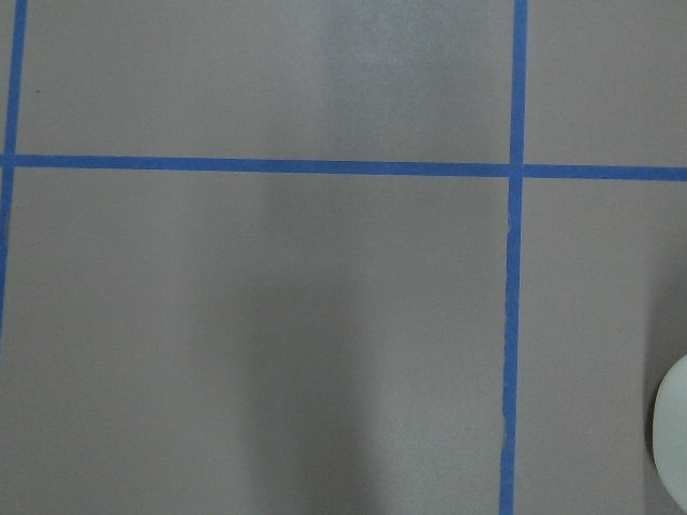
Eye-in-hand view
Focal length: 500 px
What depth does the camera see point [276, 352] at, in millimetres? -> around 380 millimetres
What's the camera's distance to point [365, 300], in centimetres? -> around 37.6 centimetres
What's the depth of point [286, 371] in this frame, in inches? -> around 14.9 inches
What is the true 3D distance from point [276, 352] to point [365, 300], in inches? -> around 3.1 inches
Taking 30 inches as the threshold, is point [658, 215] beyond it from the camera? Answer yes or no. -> no
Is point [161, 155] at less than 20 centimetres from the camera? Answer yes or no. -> no
